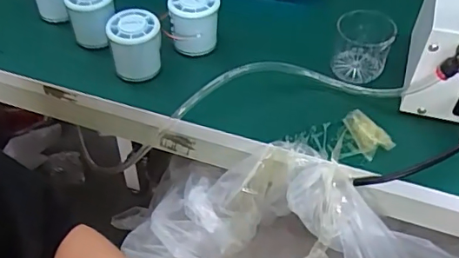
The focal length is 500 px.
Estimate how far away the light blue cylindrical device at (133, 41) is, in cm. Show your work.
Endpoints: (133, 8), (133, 82)
Actual size ≈ 8.2 cm
Size in the image = 82 - 8 = 74 px
Distance = focal length · actual size / size in the image = 500 · 8.2 / 74 = 55.4 cm
